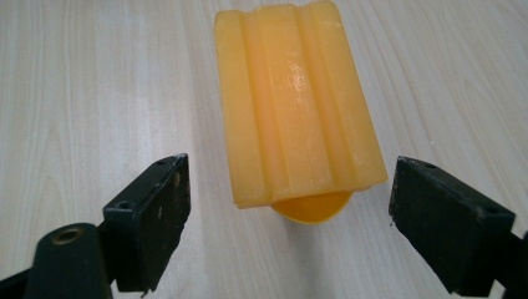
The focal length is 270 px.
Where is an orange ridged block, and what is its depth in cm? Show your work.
Pixel: (305, 155)
Endpoints: (225, 122), (366, 105)
Apparent size = √((366 - 225)² + (122 - 105)²) = 142 px
Real size ≈ 7.0 cm
Depth = focal length · real size / apparent size = 270 · 7.0 / 142 = 13.3 cm
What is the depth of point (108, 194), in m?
0.205
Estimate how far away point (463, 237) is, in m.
0.065
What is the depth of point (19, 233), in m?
0.195
